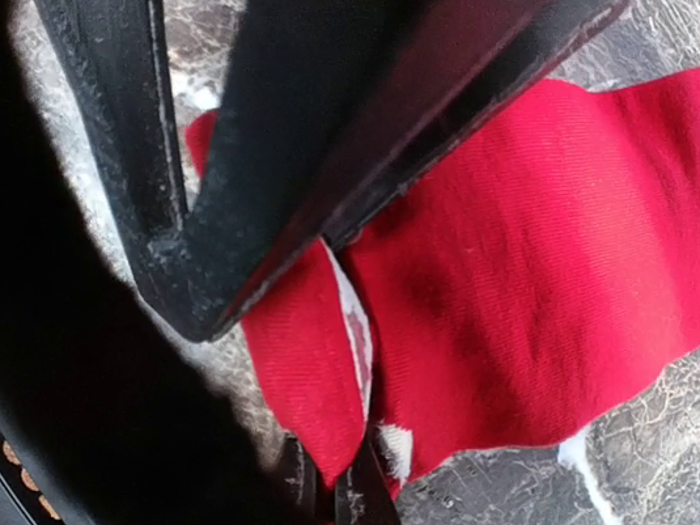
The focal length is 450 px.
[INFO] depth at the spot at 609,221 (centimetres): 9.7
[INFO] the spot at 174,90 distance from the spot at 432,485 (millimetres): 109
